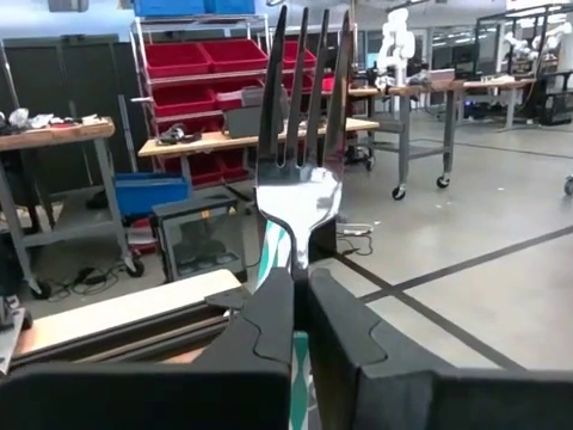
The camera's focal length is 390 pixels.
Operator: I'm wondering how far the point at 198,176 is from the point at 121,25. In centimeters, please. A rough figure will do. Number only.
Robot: 211
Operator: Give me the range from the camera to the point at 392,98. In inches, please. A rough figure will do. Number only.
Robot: 142
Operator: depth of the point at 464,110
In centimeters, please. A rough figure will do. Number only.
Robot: 693
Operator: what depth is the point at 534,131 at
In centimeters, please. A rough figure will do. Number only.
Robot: 580
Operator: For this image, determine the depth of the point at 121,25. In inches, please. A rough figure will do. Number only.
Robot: 163
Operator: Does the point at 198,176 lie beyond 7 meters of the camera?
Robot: No.
